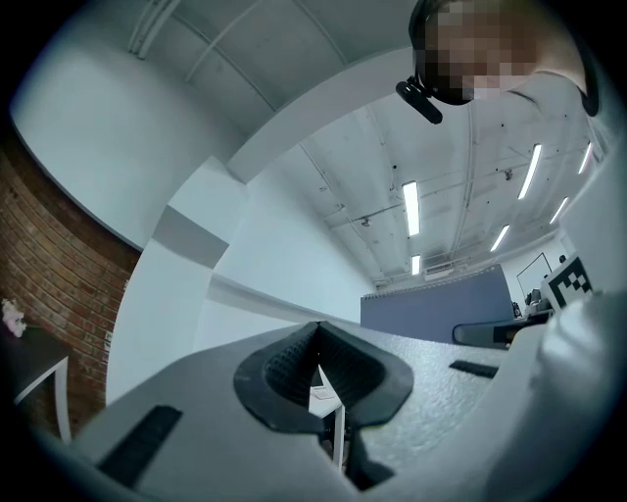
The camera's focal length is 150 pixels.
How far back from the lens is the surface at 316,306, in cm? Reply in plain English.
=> The estimated depth of the surface at 316,306 from the camera is 174 centimeters.
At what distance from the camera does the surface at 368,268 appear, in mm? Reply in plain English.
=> Relative to the camera, the surface at 368,268 sits at a depth of 4255 millimeters.
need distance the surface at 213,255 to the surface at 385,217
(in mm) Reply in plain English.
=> The distance of the surface at 213,255 from the surface at 385,217 is about 2949 millimeters.
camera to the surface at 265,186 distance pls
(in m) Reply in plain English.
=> The surface at 265,186 is at a depth of 1.55 meters.
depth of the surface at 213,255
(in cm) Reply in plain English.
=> From where the picture was taken, the surface at 213,255 is about 79 centimeters away.
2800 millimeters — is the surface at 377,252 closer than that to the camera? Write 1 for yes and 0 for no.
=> 0
